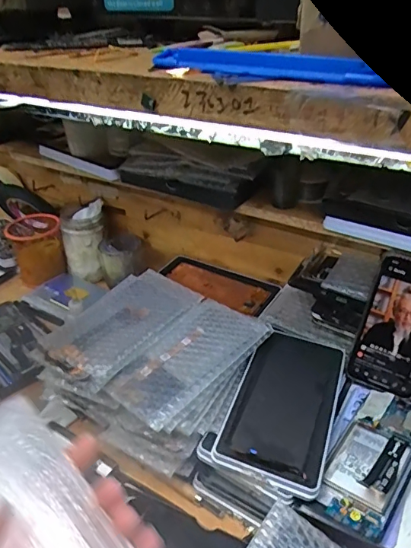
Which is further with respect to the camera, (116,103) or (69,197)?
(69,197)

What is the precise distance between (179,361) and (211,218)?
252mm

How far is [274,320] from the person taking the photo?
57.1 cm

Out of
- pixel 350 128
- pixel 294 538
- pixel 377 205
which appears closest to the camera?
pixel 350 128

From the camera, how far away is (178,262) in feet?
2.37

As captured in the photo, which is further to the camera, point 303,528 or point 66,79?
point 303,528

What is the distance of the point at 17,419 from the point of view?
0.31m

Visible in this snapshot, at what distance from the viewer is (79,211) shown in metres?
0.75

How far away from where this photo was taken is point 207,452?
1.440ft

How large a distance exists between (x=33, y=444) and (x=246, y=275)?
1.400ft

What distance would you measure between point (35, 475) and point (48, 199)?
2.115 ft

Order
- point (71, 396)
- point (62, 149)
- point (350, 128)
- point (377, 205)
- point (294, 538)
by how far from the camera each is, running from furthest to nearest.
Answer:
point (62, 149) → point (71, 396) → point (377, 205) → point (294, 538) → point (350, 128)

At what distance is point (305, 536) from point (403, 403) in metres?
0.18

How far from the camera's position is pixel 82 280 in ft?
2.57

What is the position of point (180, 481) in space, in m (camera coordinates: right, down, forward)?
(-0.026, 0.209, 0.461)

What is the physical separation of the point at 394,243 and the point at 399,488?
22.6cm

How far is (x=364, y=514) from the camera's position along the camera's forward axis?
1.270 ft

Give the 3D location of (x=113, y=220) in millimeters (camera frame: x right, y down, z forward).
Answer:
(-155, -90, 772)

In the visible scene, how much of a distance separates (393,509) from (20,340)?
0.51 metres

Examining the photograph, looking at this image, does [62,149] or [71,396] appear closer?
[71,396]

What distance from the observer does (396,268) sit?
459mm

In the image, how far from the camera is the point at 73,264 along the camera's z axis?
0.78 m

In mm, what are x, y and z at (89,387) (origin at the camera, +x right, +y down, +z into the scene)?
(-114, 111, 450)
